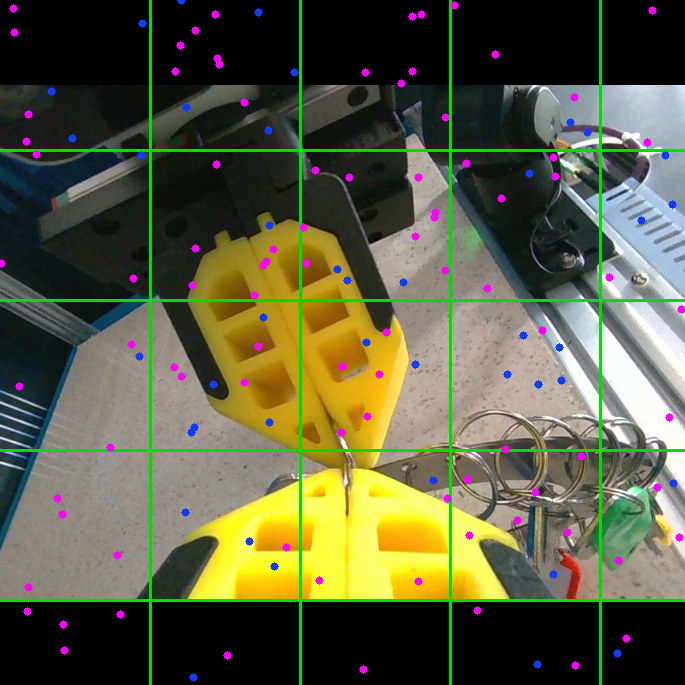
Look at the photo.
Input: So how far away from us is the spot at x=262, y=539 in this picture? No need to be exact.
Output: 70 millimetres
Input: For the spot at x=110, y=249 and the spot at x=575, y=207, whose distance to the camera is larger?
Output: the spot at x=575, y=207
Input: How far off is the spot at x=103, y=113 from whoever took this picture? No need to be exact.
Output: 81 millimetres
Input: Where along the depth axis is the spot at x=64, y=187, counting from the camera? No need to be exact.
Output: 631 millimetres
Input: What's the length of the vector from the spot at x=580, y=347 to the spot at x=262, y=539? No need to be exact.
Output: 295 millimetres
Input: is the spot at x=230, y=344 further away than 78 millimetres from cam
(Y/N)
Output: Y
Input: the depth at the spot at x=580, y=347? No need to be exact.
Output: 298 millimetres
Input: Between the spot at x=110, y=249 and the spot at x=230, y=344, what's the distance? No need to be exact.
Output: 47 millimetres
